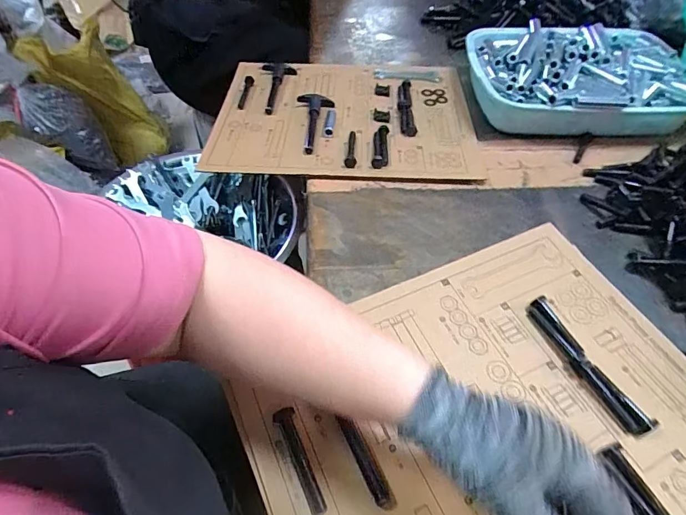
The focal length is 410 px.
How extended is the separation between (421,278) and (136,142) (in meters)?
1.785

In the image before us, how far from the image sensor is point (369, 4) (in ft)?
2.986

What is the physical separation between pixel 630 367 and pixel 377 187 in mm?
327

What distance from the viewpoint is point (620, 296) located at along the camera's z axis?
41.2 centimetres

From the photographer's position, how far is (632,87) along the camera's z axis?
1.835 ft

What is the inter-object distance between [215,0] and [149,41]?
26.0 cm

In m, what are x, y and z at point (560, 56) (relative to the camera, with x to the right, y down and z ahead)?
(0.321, -0.297, 0.604)

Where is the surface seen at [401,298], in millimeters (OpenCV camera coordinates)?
(57, 40, 399)

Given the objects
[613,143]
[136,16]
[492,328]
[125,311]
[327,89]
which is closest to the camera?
[125,311]

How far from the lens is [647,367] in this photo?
36.9 centimetres

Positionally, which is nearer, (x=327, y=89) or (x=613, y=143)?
(x=613, y=143)

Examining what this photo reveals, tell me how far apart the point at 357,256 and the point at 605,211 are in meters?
0.310

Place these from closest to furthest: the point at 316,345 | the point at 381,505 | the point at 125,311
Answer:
1. the point at 125,311
2. the point at 316,345
3. the point at 381,505

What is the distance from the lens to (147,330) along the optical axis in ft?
0.762

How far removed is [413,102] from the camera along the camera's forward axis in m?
0.641

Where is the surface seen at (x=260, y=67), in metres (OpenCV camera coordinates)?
(-0.144, -0.332, 0.714)

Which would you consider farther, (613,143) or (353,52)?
(353,52)

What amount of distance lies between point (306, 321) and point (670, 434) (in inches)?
12.47

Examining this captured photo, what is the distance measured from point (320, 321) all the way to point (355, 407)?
57mm

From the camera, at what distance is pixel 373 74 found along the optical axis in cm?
70.7

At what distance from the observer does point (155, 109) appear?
1892 mm

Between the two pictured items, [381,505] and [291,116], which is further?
[291,116]

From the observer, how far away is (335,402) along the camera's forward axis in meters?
0.255
